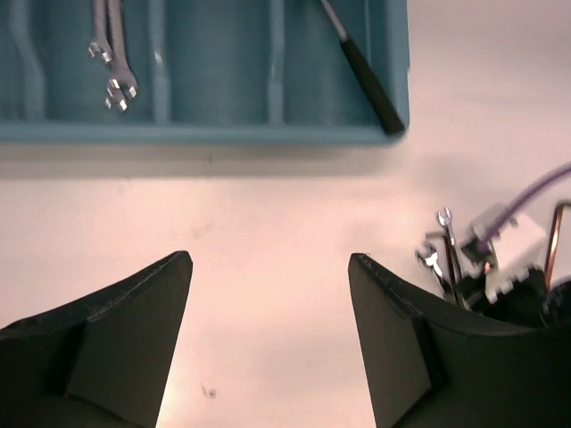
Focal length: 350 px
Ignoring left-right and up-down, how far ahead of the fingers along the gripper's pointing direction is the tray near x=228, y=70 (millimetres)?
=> about 312 millimetres
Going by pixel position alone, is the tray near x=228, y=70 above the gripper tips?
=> yes
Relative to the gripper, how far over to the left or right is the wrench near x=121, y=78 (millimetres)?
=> left by 176 millimetres
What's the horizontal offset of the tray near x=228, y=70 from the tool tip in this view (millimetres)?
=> left by 59 millimetres
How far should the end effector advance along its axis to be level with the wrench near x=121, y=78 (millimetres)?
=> about 285 millimetres
